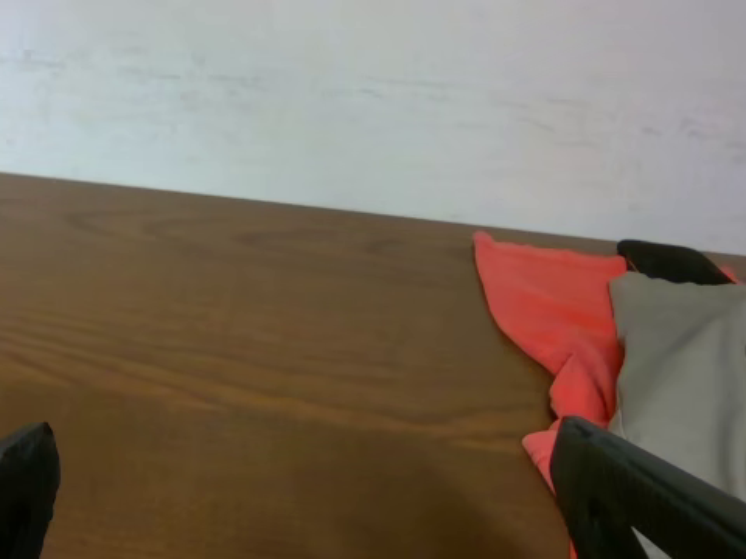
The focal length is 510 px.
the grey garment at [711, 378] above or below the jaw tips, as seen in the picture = above
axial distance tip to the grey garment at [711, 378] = 17.1 cm
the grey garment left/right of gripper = right
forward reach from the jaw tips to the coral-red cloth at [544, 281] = 35.5 cm
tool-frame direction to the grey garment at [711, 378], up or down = down
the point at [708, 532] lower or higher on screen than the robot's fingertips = lower
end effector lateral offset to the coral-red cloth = 22.6 cm right
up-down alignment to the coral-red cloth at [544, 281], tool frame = 12.7 cm down
